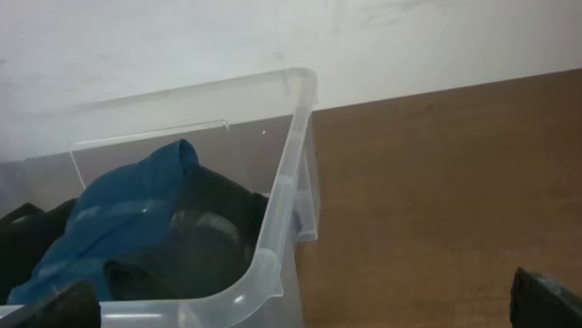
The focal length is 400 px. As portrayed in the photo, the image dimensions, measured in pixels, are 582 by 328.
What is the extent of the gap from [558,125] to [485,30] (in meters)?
0.18

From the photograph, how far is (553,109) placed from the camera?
49.2cm

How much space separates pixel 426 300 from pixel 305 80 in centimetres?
20.3

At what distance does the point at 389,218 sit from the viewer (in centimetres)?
38.4

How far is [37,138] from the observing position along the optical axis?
17.50 inches

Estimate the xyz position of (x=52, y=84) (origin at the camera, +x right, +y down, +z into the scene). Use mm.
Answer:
(-392, -131, 643)

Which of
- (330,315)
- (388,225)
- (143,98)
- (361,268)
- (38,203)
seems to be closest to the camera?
(330,315)

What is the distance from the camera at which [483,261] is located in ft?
1.04

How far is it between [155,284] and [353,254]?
6.80 inches

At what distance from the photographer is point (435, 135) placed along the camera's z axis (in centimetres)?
49.8

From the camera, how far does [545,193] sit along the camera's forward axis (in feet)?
1.21

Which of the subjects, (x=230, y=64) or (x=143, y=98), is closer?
(x=143, y=98)

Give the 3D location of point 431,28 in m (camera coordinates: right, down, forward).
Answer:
(0.200, -0.193, 0.563)

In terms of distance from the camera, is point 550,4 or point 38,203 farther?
point 550,4

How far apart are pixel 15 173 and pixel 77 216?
7.49 inches

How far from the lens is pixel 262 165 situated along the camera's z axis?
0.43m

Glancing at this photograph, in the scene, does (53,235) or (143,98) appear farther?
(143,98)

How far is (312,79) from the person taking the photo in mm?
352

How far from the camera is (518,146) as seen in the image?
44.0 cm

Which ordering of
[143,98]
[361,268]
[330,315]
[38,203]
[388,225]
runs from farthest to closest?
[38,203] → [143,98] → [388,225] → [361,268] → [330,315]

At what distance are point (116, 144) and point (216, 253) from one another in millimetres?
231

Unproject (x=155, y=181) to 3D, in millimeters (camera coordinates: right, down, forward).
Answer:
(-123, 15, 361)

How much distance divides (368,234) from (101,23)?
19.74 inches
